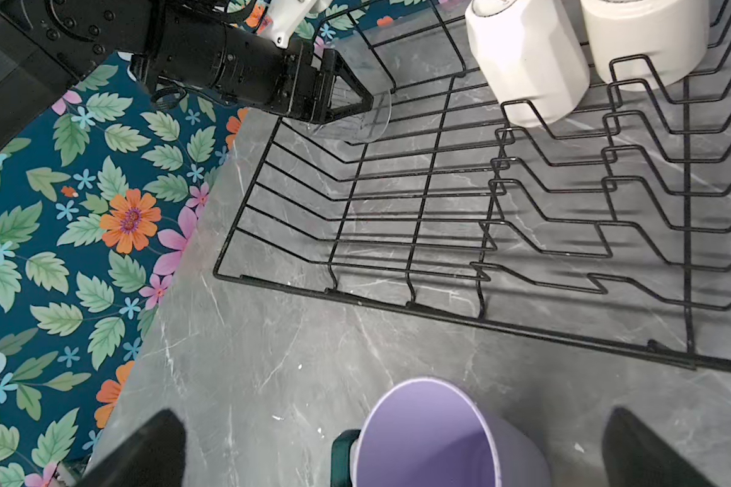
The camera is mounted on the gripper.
Lining up with the lilac tumbler — what's the left/right and up/down move for the gripper?
=> Right by 4.8 centimeters / down by 21.4 centimeters.
Figure out whether the rack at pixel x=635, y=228 lies left or right of the hand.
=> Right.
